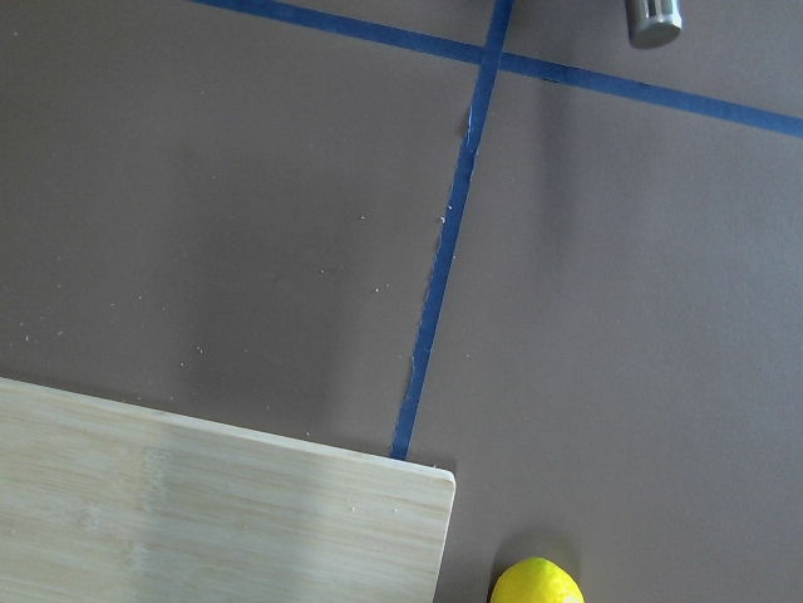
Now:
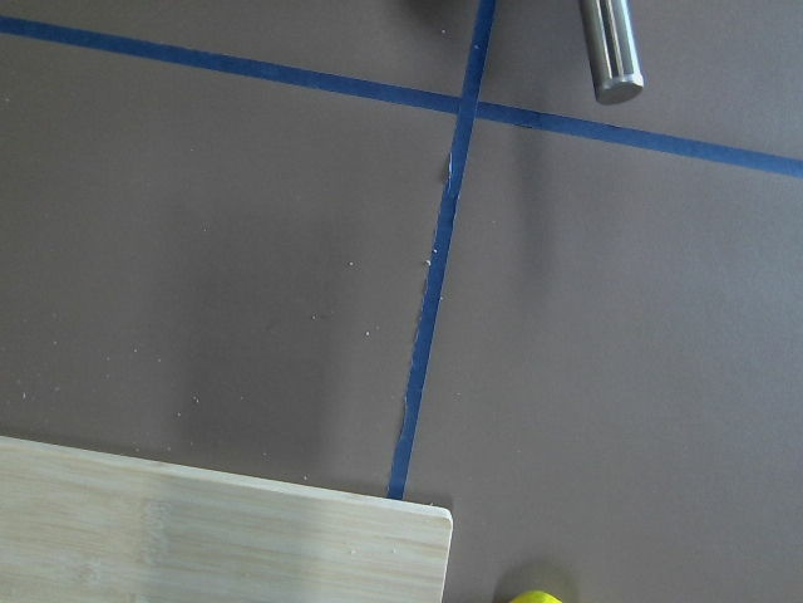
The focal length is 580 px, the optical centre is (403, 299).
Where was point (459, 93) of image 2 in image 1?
[483, 43]
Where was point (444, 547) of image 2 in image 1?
[446, 509]
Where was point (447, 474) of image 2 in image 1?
[452, 436]
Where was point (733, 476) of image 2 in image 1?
[746, 453]
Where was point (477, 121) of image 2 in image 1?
[500, 73]
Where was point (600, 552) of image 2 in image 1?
[604, 522]
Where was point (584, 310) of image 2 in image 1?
[601, 276]
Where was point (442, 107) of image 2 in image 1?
[463, 57]
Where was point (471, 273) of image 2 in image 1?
[486, 232]
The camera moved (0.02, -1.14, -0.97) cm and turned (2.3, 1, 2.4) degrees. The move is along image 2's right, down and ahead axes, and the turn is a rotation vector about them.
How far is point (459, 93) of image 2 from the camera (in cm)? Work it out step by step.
Match in image 1: (483, 43)
Lens distortion: small
Without the rotation = (483, 43) rotated by (-2.3, -1, -2.4) degrees = (461, 68)
Parallax in y = 68 − 93 = -25 px
Pixels from centre = 68 − 299 = -231 px
Depth = (focal length × move down − pixels from centre × move ahead) ÷ parallax = (580 × (-1.14) − (-231) × (-0.97)) ÷ (-25) = (-661.2 − 224.07) ÷ (-25) = -885.27 ÷ (-25) = 35.4 cm
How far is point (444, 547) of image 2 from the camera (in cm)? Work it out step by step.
Match in image 1: (446, 509)
Lens distortion: small
Without the rotation = (446, 509) rotated by (-2.3, -1, -2.4) degrees = (446, 534)
Parallax in y = 534 − 547 = -13 px
Pixels from centre = 534 − 299 = 235 px
Depth = (focal length × move down − pixels from centre × move ahead) ÷ parallax = (580 × (-1.14) − 235 × (-0.97)) ÷ (-13) = (-661.2 − (-227.95)) ÷ (-13) = -433.25 ÷ (-13) = 33.3 cm
